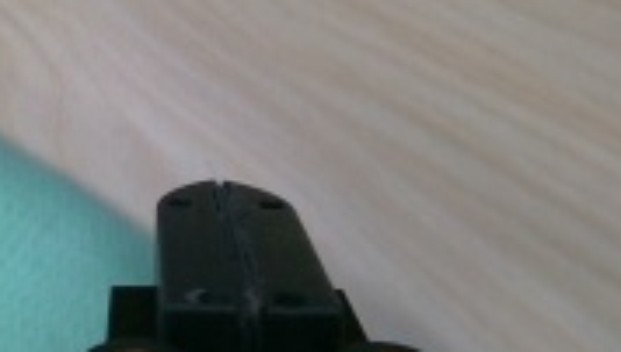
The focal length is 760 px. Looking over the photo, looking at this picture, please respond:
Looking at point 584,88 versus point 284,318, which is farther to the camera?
point 584,88

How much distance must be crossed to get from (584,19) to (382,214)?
0.069 m

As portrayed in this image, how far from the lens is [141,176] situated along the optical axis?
0.499 feet

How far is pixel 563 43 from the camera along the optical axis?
18.0cm

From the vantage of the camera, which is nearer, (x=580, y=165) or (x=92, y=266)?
(x=92, y=266)

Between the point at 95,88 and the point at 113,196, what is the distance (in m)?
0.027

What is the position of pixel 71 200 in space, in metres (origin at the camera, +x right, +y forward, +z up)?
(-0.047, 0.146, -0.005)

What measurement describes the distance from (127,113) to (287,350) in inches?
3.87

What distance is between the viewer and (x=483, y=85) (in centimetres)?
17.3

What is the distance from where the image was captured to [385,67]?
17.2cm

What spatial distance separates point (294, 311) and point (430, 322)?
78mm

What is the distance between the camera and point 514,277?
15.2cm

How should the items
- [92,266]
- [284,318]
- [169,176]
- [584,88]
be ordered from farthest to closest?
[584,88]
[169,176]
[92,266]
[284,318]

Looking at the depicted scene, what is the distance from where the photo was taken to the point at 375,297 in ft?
0.480

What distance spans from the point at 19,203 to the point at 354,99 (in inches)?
2.90

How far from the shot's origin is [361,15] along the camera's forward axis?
0.178 meters

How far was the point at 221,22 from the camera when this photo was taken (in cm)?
17.3

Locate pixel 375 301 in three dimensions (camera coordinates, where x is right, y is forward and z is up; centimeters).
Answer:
(1.1, 14.6, -2.3)

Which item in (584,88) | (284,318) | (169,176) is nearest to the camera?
(284,318)

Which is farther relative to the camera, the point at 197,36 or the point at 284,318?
the point at 197,36

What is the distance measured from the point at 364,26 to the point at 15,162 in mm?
83

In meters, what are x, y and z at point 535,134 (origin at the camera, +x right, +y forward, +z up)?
(0.044, 0.168, 0.008)

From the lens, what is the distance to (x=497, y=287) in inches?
5.93
